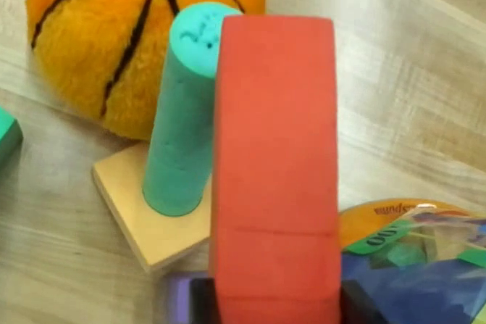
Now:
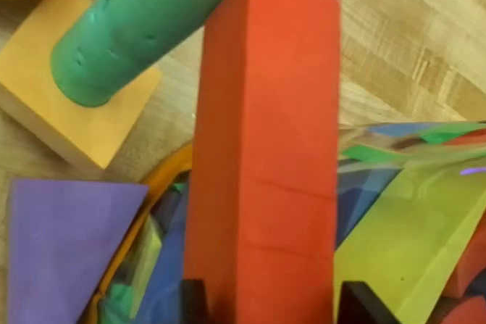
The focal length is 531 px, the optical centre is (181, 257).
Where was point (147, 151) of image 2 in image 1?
hidden
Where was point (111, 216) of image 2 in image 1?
hidden
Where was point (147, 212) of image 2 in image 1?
hidden
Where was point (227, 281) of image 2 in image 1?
moved
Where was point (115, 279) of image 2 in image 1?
out of view
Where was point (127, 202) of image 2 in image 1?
hidden
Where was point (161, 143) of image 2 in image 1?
hidden
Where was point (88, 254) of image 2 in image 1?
out of view
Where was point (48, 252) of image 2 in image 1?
out of view
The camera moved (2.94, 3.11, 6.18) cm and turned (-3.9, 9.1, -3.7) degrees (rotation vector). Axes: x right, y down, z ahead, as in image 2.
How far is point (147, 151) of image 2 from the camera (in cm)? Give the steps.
Same point in image 1: hidden, so can't triangulate
Estimated depth ≈ 33.8 cm
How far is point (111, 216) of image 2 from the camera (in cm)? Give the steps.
Same point in image 1: hidden, so can't triangulate
Estimated depth ≈ 29.8 cm
